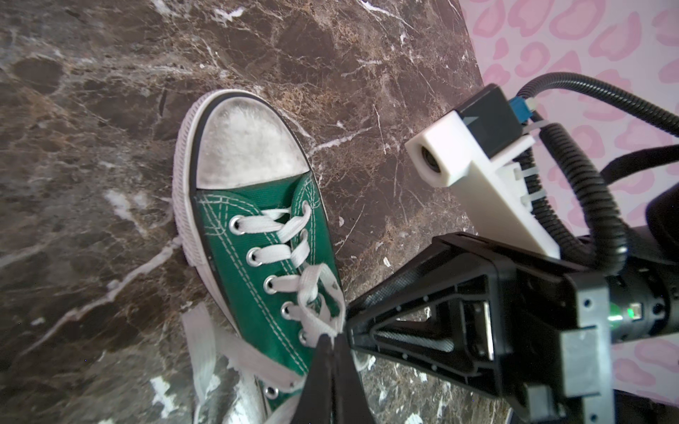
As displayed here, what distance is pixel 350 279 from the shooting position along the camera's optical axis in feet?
0.69

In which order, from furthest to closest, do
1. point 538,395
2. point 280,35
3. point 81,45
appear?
1. point 280,35
2. point 81,45
3. point 538,395

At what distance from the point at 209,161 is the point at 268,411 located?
0.13m

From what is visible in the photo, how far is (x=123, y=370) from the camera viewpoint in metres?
0.12

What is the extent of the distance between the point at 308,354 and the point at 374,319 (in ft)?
0.14

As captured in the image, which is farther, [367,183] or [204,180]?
[367,183]

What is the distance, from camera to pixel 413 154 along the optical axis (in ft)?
0.45

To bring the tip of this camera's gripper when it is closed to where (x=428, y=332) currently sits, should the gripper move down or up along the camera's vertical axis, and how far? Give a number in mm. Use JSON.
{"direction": "down", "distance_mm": 18}

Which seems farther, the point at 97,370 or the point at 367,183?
the point at 367,183

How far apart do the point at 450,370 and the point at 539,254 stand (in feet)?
0.23

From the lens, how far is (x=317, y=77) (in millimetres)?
226

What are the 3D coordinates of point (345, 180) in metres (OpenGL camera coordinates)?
(0.015, 0.028, -0.228)

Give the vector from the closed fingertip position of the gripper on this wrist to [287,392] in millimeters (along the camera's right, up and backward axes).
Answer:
(-21, -36, -27)

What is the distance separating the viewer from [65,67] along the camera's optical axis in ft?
0.40

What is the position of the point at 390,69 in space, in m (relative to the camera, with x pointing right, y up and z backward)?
(0.078, 0.172, -0.306)

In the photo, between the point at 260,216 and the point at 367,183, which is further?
the point at 367,183

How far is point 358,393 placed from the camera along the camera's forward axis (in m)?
0.06

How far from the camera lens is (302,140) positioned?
20.5 cm

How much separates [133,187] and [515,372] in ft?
0.70

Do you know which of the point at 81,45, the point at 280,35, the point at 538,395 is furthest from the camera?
the point at 280,35

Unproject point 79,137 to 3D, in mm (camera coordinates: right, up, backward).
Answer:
(-128, 36, -121)

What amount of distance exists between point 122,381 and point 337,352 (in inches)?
4.54

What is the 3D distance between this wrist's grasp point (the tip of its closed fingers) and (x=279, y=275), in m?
0.05

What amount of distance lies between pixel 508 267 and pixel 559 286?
0.02 meters

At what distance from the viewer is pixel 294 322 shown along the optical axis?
13.4cm

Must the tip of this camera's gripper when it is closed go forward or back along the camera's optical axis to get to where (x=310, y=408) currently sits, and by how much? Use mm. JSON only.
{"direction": "back", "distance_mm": 34}

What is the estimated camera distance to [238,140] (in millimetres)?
127
